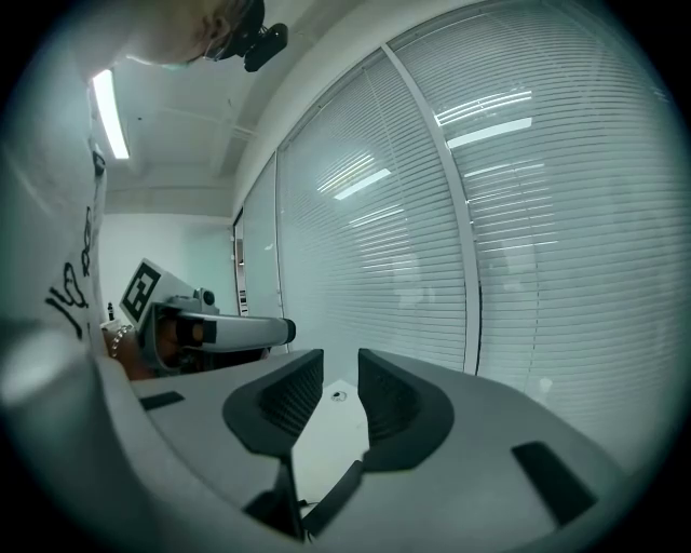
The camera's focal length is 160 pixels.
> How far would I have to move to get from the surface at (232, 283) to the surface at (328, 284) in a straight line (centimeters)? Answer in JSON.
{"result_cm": 269.7}
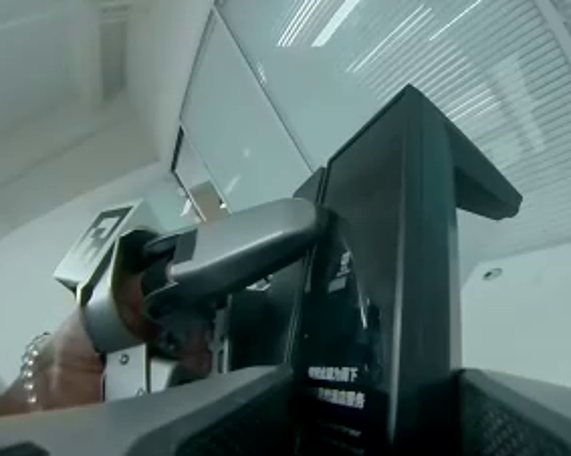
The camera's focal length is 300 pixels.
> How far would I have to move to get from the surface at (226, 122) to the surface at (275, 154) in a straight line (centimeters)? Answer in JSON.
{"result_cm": 48.6}
